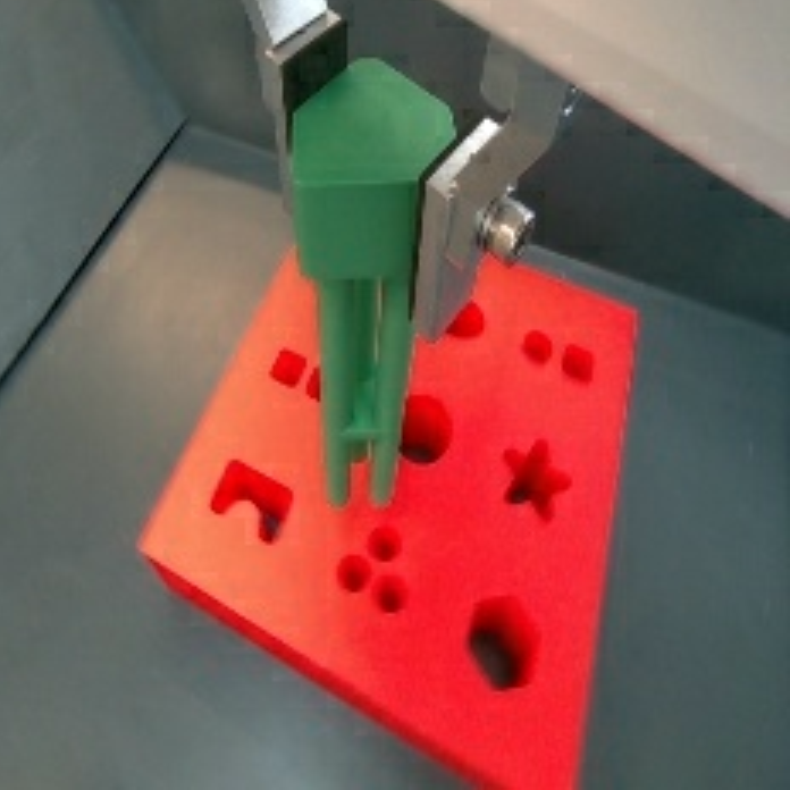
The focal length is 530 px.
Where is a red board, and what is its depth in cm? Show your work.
Position in the image: (461, 614)
Opposite edges: (173, 483), (608, 540)
Size in pixels = √((608 − 173)² + (540 − 483)²) = 439 px
Real size ≈ 23.7 cm
Depth = focal length × real size / size in pixels = 530 × 23.7 / 439 = 28.6 cm
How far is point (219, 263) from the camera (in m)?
0.436
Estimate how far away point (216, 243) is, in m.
0.446
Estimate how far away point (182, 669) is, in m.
0.302
